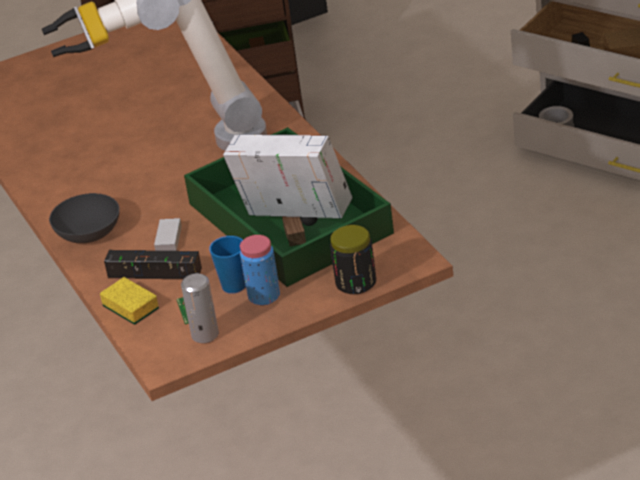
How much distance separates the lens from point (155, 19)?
388.6 cm

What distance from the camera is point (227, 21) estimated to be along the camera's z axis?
5406 millimetres

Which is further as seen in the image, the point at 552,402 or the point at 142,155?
the point at 552,402

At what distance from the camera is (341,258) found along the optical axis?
364.6cm

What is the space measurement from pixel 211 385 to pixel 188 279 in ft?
4.288

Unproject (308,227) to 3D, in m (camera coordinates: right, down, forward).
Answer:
(-0.023, -0.025, 3.891)

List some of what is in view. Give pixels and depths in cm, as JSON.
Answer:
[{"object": "bowl", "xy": [85, 217], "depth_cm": 400.1}, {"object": "jar", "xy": [259, 270], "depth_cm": 364.8}]

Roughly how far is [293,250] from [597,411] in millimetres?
1214

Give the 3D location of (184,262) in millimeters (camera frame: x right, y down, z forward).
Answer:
(-268, 45, 3774)

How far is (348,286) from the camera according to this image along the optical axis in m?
3.683

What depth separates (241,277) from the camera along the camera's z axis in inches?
146.84

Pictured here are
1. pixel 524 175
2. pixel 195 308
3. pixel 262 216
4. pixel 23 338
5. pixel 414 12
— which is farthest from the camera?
pixel 414 12

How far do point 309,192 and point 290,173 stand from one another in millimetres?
56

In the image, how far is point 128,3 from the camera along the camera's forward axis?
152.62 inches

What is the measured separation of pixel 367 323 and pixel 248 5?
3.361ft

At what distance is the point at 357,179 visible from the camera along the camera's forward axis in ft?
12.733

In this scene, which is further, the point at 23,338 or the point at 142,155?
the point at 23,338

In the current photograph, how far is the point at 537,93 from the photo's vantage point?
18.919 ft
